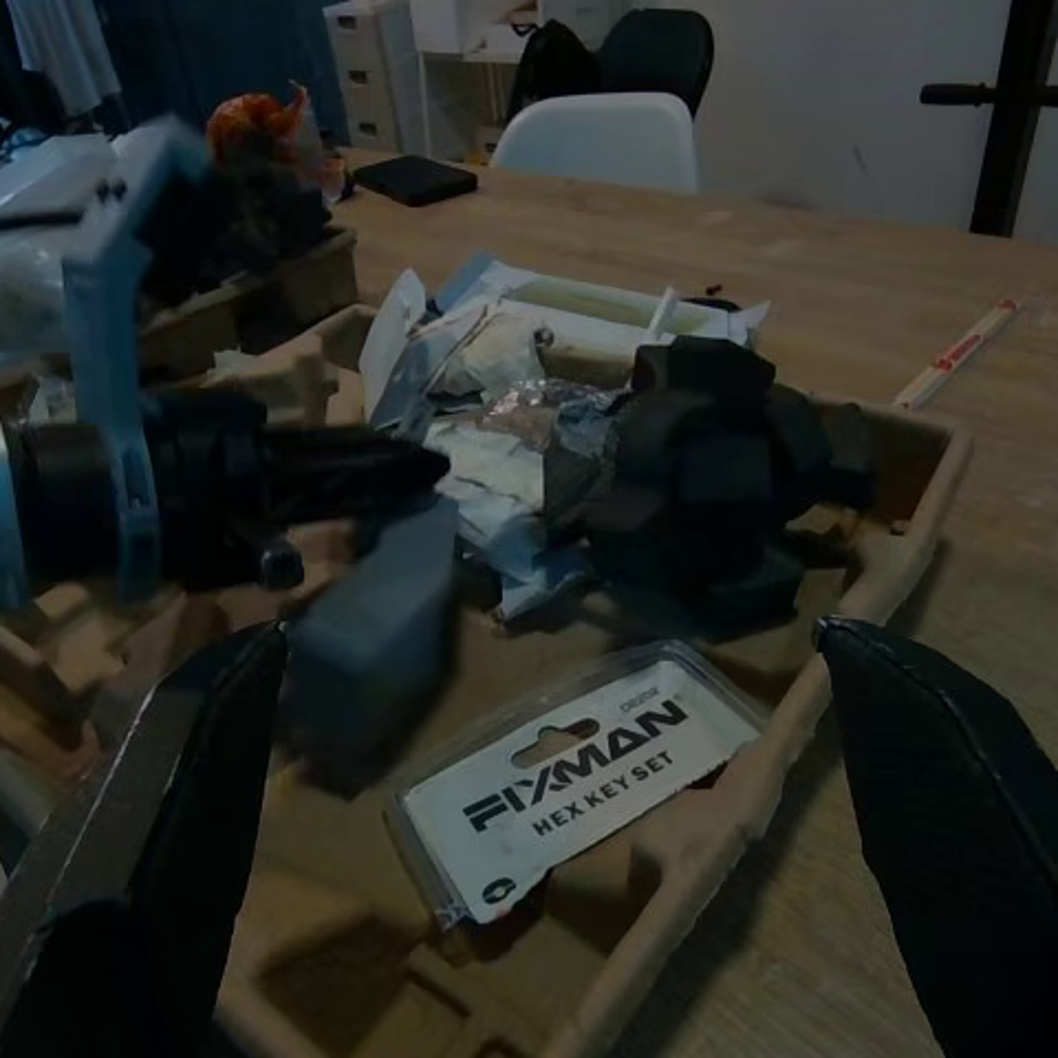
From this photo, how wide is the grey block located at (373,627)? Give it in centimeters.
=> 5.2
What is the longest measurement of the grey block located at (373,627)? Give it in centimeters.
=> 10.2
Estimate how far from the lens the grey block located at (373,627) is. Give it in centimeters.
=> 29.6
